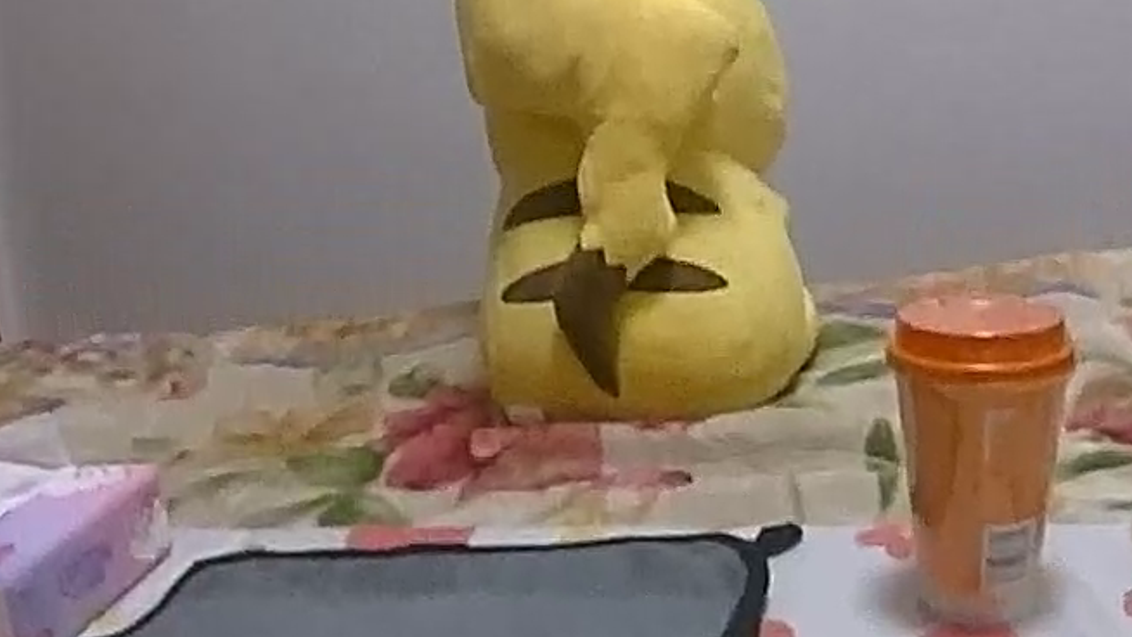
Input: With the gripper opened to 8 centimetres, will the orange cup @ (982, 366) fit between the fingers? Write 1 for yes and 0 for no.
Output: 1
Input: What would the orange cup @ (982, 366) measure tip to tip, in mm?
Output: 127 millimetres.
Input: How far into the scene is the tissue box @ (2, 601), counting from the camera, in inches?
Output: Roughly 19.4 inches from the viewpoint.
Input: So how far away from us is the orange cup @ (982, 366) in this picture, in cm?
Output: The orange cup @ (982, 366) sits about 45.4 centimetres away.
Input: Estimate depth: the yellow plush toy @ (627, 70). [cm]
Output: The depth is 73.0 centimetres.
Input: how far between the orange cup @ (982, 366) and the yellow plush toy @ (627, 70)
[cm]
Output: The distance is about 36.8 centimetres.
